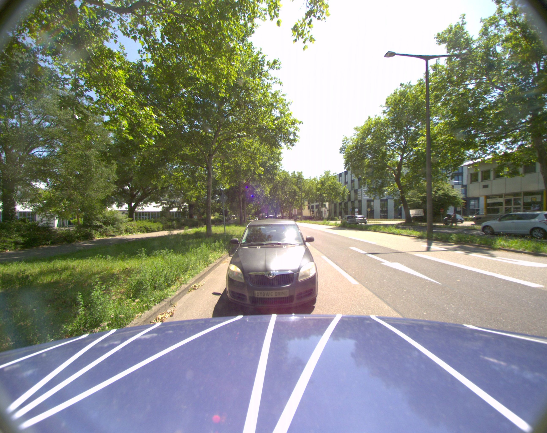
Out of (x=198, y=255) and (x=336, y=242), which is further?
(x=336, y=242)

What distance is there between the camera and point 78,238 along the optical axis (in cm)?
1206

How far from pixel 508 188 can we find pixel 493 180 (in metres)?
2.07

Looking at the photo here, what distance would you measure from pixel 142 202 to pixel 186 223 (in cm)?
1157

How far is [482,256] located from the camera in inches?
282

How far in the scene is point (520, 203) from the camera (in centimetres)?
2292

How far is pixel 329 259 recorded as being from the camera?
23.9 ft

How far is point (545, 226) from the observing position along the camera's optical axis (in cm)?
1019

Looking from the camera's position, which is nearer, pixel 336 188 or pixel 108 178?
pixel 108 178

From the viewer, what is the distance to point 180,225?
24.8 meters

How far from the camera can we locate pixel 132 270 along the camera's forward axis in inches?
217

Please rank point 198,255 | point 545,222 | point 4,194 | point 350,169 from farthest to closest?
point 350,169 → point 4,194 → point 545,222 → point 198,255

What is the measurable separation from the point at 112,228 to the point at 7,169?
621 cm

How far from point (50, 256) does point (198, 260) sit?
25.0 feet

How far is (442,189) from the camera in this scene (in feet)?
113

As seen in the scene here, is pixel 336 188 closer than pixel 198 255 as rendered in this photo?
No

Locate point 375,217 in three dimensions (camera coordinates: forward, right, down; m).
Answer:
(61.40, 32.23, -0.42)

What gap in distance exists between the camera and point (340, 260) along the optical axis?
23.4 feet

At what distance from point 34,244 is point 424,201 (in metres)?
46.5

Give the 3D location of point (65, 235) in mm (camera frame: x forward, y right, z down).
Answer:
(11294, -12317, 972)

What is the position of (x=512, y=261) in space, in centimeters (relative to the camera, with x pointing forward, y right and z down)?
(638, 791, 142)

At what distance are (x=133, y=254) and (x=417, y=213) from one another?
138ft

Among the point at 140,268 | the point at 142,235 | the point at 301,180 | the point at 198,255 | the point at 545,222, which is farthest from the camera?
the point at 301,180
